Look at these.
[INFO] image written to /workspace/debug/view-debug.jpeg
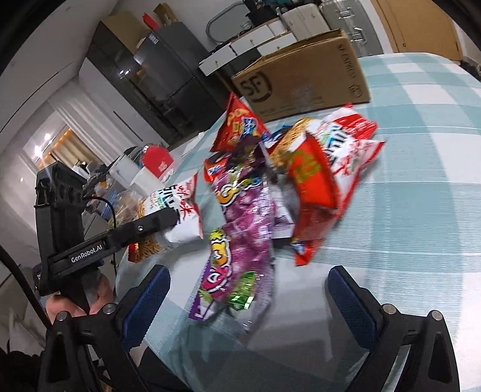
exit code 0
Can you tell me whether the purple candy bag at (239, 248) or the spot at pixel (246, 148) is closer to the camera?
the purple candy bag at (239, 248)
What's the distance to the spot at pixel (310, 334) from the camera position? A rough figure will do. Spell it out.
eleven centimetres
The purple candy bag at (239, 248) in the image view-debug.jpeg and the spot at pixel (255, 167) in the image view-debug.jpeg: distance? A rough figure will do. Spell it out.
seven centimetres
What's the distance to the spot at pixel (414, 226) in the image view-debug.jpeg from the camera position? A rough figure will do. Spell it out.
eleven centimetres
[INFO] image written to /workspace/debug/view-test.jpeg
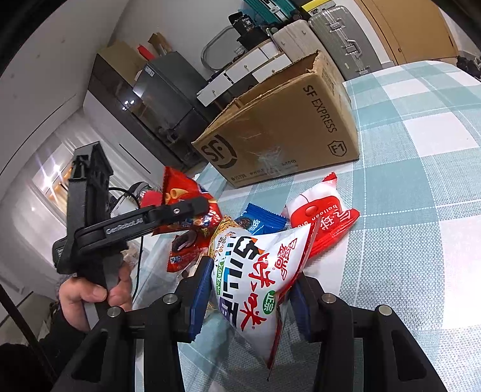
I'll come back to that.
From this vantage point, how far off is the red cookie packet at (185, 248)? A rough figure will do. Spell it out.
twenty-three centimetres
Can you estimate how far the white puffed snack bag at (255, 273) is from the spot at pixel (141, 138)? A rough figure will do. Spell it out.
three hundred seventy centimetres
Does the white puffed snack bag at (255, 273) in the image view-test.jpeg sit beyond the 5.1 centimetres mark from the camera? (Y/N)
Y
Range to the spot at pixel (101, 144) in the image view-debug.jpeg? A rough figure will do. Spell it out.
three hundred seven centimetres
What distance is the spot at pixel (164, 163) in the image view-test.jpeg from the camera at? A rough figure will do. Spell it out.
three hundred forty-five centimetres
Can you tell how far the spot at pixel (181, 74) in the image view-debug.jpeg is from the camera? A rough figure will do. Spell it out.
two hundred ten centimetres
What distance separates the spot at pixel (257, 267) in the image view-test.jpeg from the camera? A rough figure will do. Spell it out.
nine centimetres
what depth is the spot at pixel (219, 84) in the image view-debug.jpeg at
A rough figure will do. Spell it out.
two hundred twenty-four centimetres
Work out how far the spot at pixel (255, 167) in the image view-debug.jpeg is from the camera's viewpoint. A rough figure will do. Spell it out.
seventeen centimetres
